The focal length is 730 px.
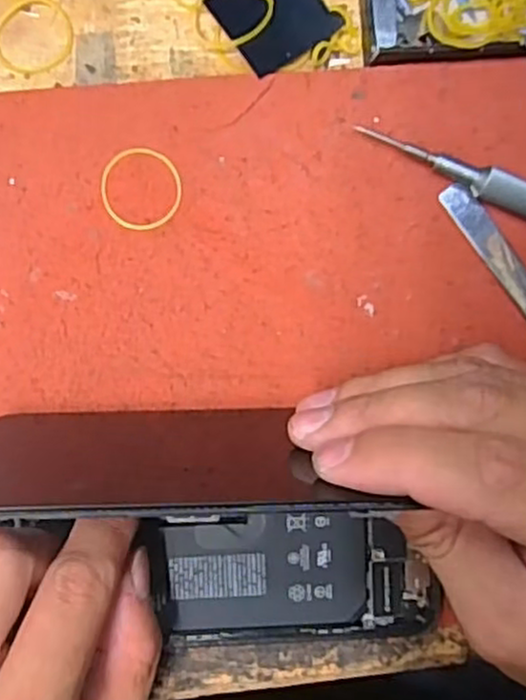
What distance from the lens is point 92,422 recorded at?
26.2 cm

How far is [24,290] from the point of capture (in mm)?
257

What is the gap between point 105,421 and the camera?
0.858 feet

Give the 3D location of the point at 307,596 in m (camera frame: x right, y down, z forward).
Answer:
(0.016, 0.087, 0.258)

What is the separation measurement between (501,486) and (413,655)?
0.127 meters

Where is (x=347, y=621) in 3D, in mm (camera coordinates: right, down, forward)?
(30, 97, 259)

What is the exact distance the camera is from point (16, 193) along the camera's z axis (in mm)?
255

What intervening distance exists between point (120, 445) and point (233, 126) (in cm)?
12.3

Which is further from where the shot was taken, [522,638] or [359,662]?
[359,662]

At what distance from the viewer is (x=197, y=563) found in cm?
25.4

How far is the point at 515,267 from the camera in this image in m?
0.272

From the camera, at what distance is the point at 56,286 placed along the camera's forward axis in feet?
0.846

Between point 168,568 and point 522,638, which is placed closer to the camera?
point 522,638

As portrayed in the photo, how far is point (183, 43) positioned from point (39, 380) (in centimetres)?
13.3

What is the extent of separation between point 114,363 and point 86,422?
24 millimetres

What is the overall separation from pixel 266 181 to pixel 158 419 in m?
0.094

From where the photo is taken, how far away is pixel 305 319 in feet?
0.871

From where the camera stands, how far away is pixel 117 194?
259 mm

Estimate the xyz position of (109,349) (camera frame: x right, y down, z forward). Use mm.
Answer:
(-55, 0, 259)

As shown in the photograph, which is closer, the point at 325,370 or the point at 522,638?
the point at 522,638

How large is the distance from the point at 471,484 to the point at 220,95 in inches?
6.46
